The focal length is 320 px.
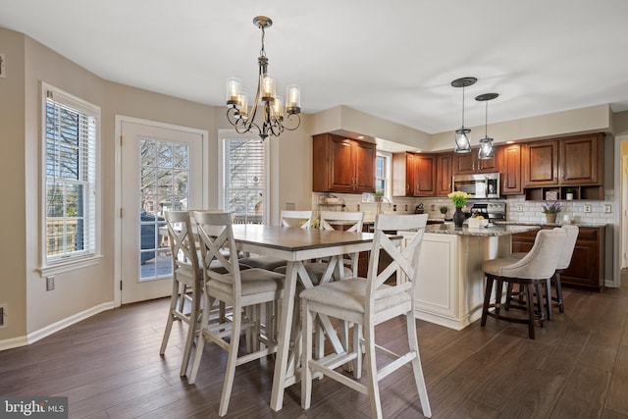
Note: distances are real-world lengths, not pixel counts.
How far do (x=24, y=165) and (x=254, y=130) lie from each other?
94.8 inches

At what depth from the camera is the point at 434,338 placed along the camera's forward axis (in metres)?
2.75

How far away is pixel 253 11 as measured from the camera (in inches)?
88.7

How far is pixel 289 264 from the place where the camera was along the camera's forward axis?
1753 mm

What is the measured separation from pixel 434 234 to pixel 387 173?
128 inches

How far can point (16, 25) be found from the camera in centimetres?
247

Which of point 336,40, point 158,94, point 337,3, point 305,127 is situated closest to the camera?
point 337,3

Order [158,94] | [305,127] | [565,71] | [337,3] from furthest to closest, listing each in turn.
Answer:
[305,127], [158,94], [565,71], [337,3]

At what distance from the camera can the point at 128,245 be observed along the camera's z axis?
367 centimetres

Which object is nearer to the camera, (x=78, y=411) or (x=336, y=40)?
(x=78, y=411)

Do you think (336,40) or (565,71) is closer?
(336,40)

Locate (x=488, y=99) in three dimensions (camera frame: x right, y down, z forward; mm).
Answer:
(2141, -1351, 3988)

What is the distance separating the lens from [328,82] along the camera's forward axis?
3.55 meters

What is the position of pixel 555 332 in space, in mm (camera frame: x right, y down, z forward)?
(2143, 1087, 2875)

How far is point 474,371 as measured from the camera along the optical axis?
2.18 metres

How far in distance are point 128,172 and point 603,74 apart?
509cm

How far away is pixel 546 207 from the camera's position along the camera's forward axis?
5094 mm

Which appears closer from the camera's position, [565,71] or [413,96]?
[565,71]

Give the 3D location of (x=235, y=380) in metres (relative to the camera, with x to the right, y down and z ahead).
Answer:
(-0.50, 1.09, 2.06)

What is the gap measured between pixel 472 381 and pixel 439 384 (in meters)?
0.23

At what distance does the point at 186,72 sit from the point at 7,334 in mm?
2708

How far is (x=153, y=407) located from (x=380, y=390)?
1281 millimetres

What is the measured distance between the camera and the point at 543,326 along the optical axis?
9.70ft
